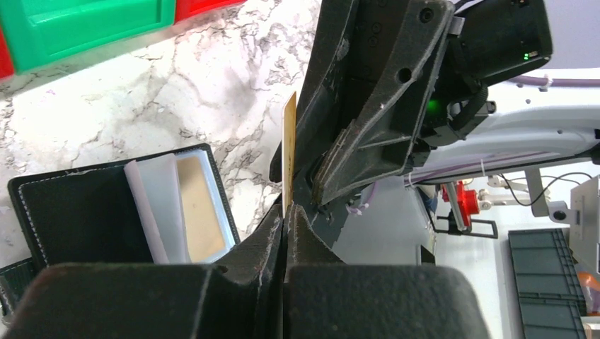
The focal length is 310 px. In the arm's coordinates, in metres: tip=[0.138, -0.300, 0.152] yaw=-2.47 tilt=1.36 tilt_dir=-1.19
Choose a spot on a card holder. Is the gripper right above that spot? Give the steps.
Card holder: at (78, 215)
Spot straight below the gripper: (151, 234)
Offset right in the image ≈ -0.047 m
Offset up in the image ≈ 0.005 m
Image right, in the arm's axes = (cos(yaw), sin(yaw)) = (cos(-2.47), sin(-2.47)) = (-0.783, -0.622)
Image up, in the arm's axes = (-sin(yaw), cos(yaw)) = (0.622, -0.783)
Move = offset right * image right + offset up * image up = -0.047 * (-0.783, -0.622) + 0.005 * (0.622, -0.783) = (0.040, 0.025) m
Target = tip + move = (0.138, -0.300) + (0.040, 0.025) = (0.178, -0.275) m
Distance to move = sqrt(0.040^2 + 0.025^2) = 0.047 m
Lined up (within 0.02 m)? 0.047 >= 0.02, so no
